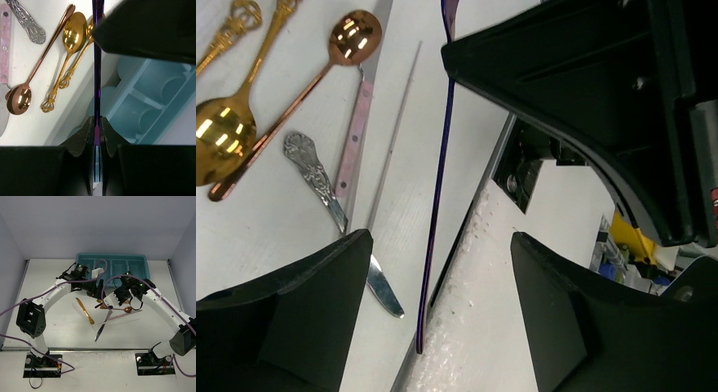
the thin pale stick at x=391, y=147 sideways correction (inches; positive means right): -2.5
